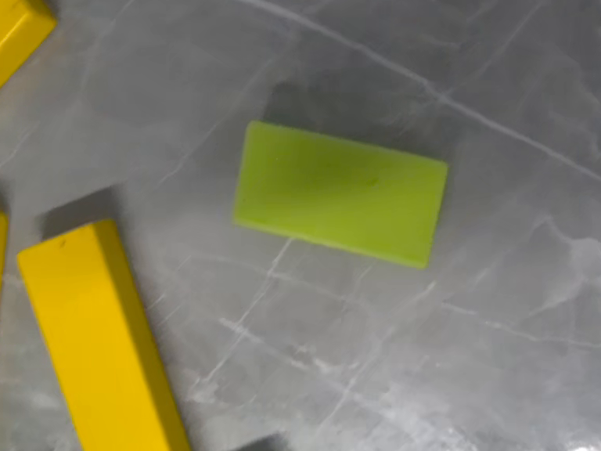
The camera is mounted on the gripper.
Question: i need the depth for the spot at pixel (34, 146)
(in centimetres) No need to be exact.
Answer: Its depth is about 19 cm.

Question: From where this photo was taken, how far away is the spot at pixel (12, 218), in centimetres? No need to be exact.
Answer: The spot at pixel (12, 218) sits about 19 cm away.

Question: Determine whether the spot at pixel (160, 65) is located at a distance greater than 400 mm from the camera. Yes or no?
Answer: no

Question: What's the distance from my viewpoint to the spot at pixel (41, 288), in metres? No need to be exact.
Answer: Roughly 0.17 m.

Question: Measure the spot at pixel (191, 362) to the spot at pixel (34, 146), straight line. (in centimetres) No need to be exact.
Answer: 9 cm or so.

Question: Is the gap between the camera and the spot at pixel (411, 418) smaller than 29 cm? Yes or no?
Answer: yes

